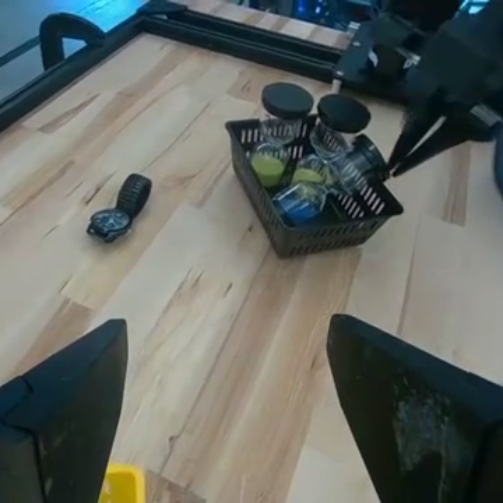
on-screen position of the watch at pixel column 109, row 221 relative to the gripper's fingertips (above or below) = above
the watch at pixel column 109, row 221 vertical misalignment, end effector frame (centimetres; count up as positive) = -5.2
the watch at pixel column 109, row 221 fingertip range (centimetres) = 30.5
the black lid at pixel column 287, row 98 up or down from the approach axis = up
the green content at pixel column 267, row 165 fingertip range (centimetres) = 35.0
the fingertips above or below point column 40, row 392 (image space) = above
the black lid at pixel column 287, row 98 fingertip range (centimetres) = 33.6
